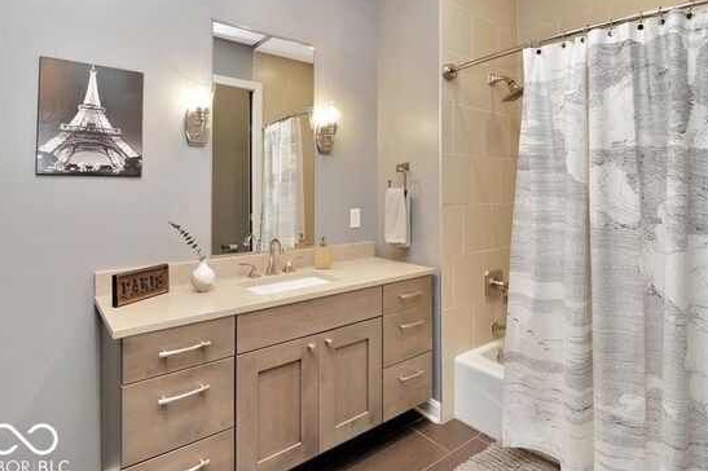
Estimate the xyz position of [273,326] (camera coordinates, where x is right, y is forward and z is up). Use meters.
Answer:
(-0.32, 1.62, -0.36)

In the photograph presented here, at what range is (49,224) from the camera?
63.8 inches

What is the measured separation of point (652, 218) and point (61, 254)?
2.33m

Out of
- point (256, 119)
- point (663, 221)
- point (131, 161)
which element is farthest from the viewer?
point (256, 119)

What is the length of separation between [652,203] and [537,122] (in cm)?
58

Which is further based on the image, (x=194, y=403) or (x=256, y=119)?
(x=256, y=119)

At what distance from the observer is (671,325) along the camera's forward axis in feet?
4.55

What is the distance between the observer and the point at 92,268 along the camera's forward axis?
1715 mm

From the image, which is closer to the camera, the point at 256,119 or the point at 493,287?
the point at 256,119

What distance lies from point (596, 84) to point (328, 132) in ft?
4.55

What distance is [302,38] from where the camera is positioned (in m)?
2.26

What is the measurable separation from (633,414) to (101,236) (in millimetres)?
2254

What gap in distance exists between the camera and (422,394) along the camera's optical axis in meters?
2.19

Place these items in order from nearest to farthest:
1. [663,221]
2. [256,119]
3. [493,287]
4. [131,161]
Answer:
[663,221] → [131,161] → [256,119] → [493,287]

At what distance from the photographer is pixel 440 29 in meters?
2.16

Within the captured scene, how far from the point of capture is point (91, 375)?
1746mm

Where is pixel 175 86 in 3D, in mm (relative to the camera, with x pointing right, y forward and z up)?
(-840, 1866, 708)

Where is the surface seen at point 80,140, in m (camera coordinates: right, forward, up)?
(-1.13, 1.65, 0.40)

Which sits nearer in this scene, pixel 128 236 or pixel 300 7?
pixel 128 236

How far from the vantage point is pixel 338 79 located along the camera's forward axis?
2.41 meters

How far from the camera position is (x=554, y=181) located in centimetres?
174

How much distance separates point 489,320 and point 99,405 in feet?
6.96

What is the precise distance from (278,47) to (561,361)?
2.14m
